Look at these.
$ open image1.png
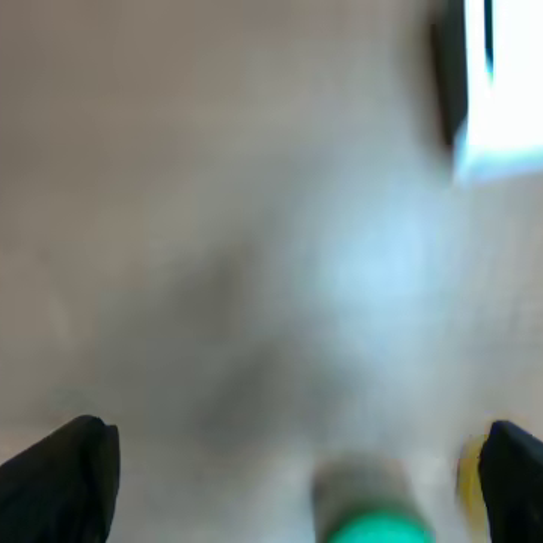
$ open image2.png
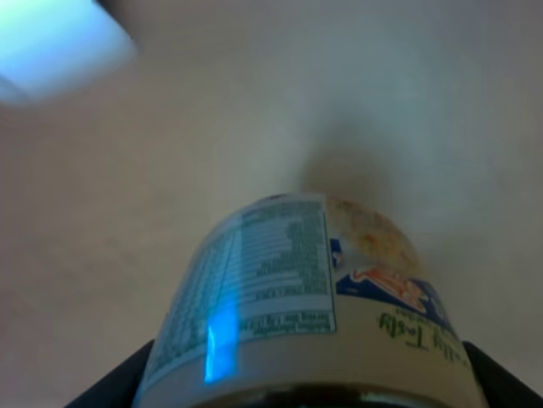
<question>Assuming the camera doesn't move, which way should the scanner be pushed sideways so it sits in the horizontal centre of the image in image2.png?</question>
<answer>right</answer>
